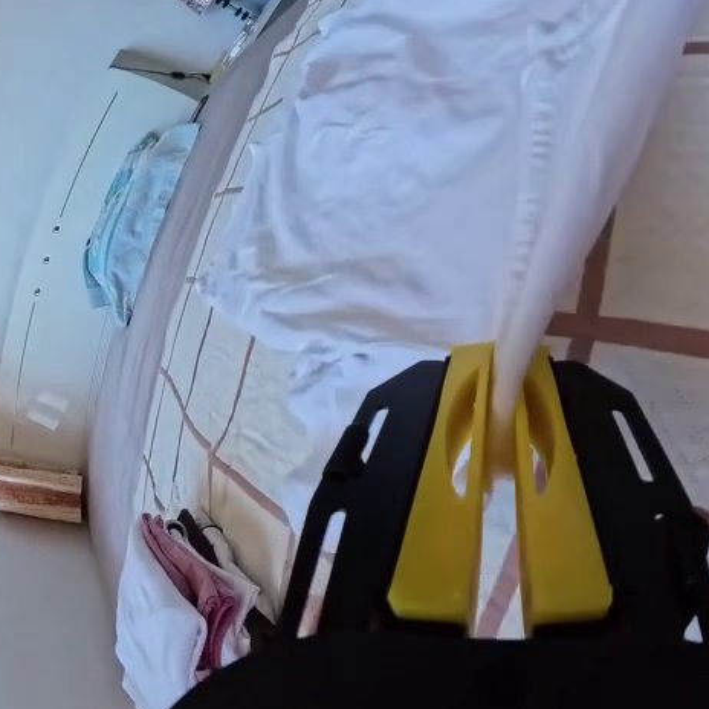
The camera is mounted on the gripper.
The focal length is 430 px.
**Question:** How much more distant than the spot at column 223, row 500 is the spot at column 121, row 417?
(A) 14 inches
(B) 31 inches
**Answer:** B

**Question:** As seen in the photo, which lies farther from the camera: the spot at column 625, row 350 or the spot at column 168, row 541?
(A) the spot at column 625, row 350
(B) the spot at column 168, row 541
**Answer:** B

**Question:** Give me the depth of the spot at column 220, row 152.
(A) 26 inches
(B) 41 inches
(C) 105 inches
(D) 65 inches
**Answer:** B

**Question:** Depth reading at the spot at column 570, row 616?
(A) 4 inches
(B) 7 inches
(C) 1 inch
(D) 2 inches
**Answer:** D

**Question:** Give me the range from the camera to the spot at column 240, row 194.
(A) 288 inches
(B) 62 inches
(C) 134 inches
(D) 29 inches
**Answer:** D

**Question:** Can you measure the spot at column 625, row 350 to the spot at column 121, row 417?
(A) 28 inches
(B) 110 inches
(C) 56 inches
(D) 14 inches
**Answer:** C

